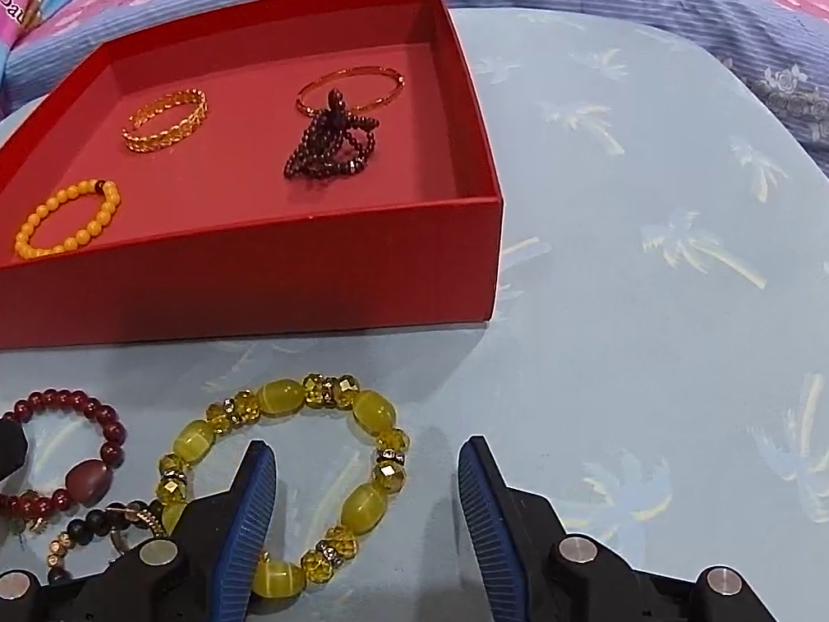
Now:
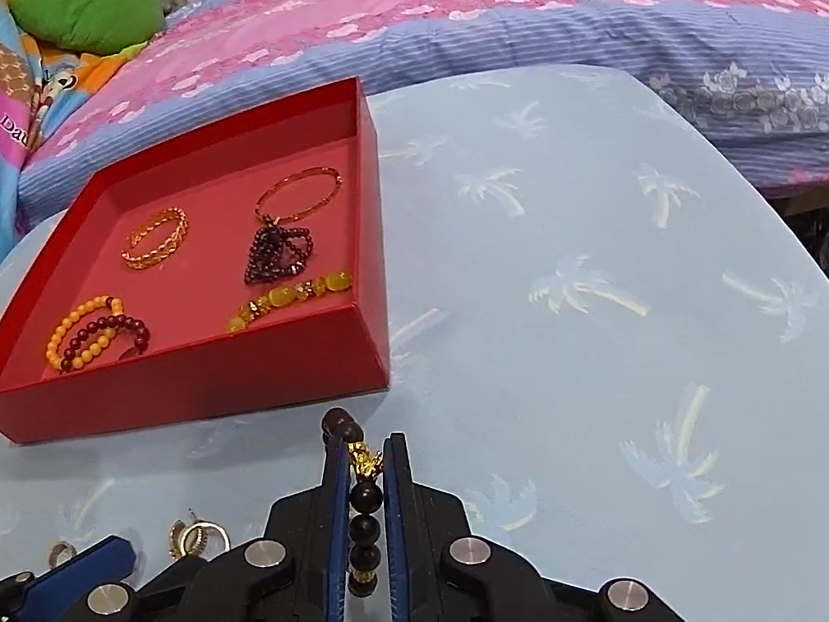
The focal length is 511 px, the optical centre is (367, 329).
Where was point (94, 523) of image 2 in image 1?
[64, 463]
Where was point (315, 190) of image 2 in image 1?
[370, 89]
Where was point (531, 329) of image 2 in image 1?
[649, 281]
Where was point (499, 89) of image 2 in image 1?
[573, 29]
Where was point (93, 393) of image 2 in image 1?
[71, 288]
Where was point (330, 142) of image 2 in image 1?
[388, 44]
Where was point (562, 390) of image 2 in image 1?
[688, 356]
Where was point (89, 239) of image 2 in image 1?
[84, 116]
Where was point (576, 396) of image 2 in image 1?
[703, 365]
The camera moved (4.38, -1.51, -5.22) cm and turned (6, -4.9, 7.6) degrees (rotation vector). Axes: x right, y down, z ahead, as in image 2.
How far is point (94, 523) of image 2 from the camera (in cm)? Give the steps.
Match in image 1: (64, 463)
Lens distortion: too large to triangulate
Depth by eye ≈ 20.6 cm
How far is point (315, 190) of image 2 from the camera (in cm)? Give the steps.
Match in image 1: (370, 89)
Lens distortion: too large to triangulate
Depth by eye ≈ 33.2 cm
